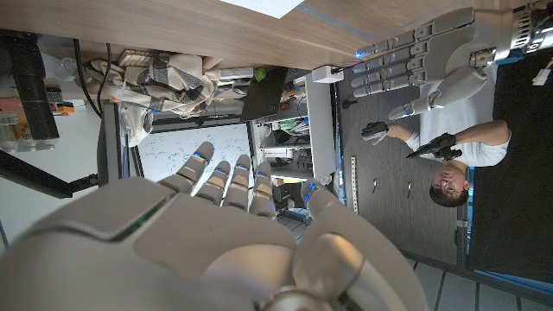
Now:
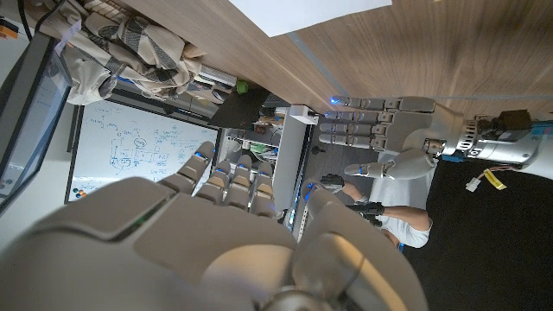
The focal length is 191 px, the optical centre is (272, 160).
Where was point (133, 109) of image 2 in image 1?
[173, 132]
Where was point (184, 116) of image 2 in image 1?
[213, 121]
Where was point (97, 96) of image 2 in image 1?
[144, 133]
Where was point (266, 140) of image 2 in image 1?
[293, 114]
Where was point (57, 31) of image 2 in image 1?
[110, 95]
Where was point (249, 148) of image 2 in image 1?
[279, 127]
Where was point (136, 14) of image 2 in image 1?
[157, 52]
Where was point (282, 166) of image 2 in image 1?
[317, 131]
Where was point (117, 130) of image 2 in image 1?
[167, 155]
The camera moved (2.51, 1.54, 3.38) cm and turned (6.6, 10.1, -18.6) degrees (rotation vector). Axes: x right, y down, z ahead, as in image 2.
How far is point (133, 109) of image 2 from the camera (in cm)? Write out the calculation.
Same point in image 1: (173, 132)
Lens distortion: small
With the camera's turn undone = (173, 132) rotated by (-6.6, -10.1, 18.6) degrees = (141, 114)
Parallax in x = 141 − 133 = 8 px, too small to triangulate
Depth by eye ≈ 159.6 cm
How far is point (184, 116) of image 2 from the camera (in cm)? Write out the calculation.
Same point in image 1: (213, 121)
Lens distortion: small
With the camera's turn undone = (213, 121) rotated by (-6.6, -10.1, 18.6) degrees = (189, 118)
Parallax in x = 189 − 184 = 5 px, too small to triangulate
Depth by eye ≈ 190.2 cm
